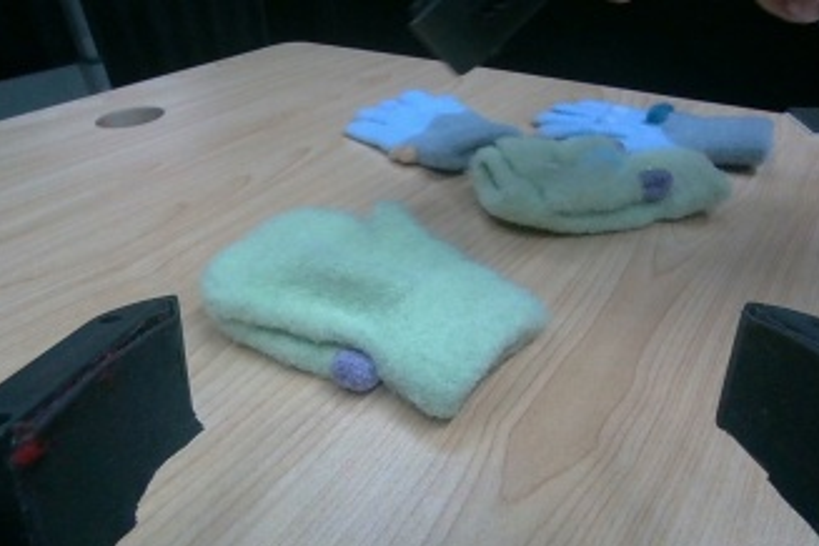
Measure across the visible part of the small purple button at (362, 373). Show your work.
Physical span ≈ 1.6 cm
Edge pixels: (332, 363), (379, 379)
Span in pixels = √((379 − 332)² + (379 − 363)²) = 50 px
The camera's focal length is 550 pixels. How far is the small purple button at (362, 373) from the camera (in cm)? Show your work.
Distance from the camera = focal length × physical span ÷ span in pixels = 550 × 1.6 ÷ 50 = 17.6 cm
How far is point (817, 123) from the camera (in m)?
0.356
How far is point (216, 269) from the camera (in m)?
0.195
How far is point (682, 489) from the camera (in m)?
0.144
